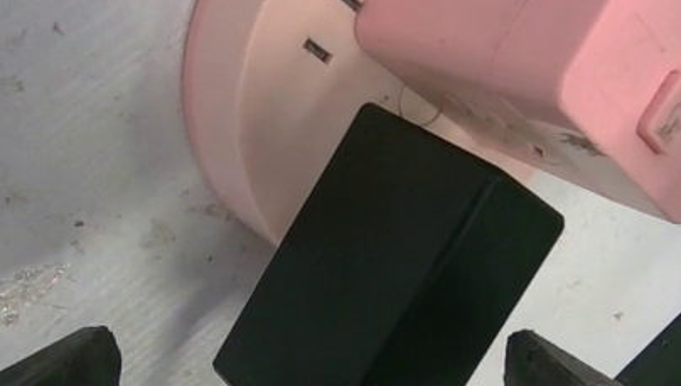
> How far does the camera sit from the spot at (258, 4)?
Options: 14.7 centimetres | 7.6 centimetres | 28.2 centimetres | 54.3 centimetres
14.7 centimetres
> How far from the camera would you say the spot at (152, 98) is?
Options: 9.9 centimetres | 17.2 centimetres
17.2 centimetres
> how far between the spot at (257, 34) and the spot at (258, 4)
0.6 centimetres
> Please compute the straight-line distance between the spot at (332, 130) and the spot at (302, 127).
0.8 centimetres
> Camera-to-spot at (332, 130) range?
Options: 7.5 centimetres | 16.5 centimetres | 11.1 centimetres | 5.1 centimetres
16.5 centimetres
